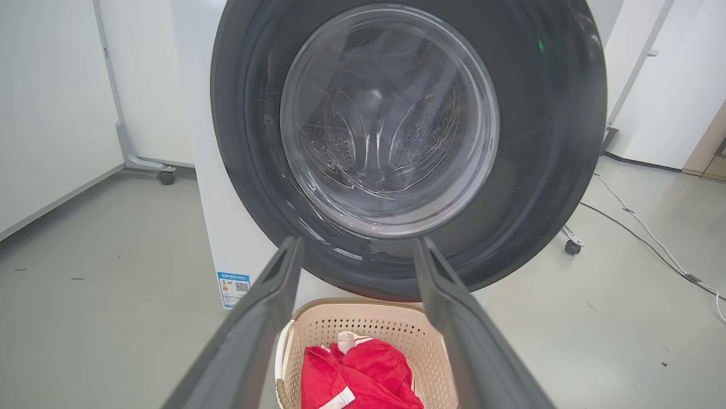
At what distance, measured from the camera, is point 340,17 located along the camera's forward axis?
31.8cm

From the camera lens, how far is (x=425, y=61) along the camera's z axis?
361 millimetres

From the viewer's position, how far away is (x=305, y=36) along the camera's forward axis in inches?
12.69

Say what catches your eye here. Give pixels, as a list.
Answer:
- cable (651, 238)
- basket (363, 335)
- door (544, 141)

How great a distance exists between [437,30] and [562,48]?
0.14 metres

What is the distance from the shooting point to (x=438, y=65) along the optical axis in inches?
14.19

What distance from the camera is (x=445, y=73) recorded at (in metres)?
0.36

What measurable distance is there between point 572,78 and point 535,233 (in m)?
0.17

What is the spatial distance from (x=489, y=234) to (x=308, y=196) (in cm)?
26.8

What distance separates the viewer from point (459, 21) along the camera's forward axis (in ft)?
1.02

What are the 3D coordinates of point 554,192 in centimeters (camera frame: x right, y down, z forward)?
(20.7, -2.7, 29.8)

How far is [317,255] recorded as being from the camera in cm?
42.4

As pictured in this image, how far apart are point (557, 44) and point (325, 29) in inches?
9.70

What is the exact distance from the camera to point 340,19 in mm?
319

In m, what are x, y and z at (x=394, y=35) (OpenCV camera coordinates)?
(0.038, -0.227, 0.341)
